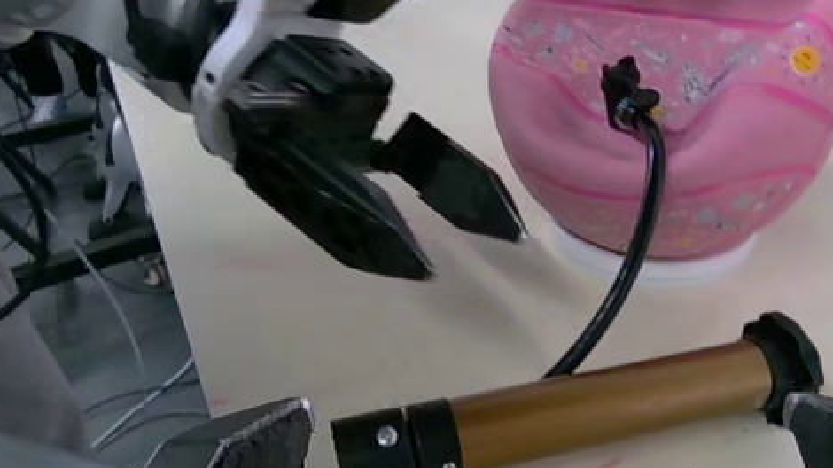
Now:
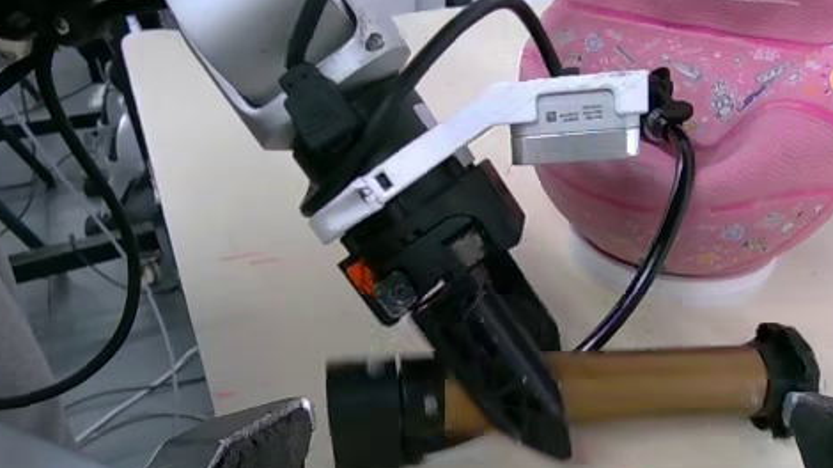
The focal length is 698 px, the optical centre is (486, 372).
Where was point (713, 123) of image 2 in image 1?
[683, 107]
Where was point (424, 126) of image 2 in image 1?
moved
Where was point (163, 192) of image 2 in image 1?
[156, 203]
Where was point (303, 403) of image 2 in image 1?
on the gripper
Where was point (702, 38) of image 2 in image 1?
[668, 21]
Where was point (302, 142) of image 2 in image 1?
moved
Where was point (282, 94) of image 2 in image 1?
moved
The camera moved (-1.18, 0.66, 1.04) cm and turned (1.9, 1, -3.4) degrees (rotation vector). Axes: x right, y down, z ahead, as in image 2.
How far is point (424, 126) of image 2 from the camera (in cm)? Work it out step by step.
Match in image 1: it moved, so can't triangulate
Depth by eye ≈ 22.8 cm
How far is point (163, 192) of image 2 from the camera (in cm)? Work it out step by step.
Match in image 1: (156, 203)
Lens distortion: small
With the camera's turn undone = (156, 203) rotated by (-1.9, -1, 3.4) degrees = (154, 206)
Disparity in y = 206 - 192 = 14 px
Pixels from centre = 206 - 372 = -166 px
Depth = (focal length × move down - pixels from centre × move ahead) / disparity = (698 × 0.66 - (-166) × 1.04) / 14 = (460.68 - (-172.64)) / 14 = 633.32 / 14 = 45.2 cm
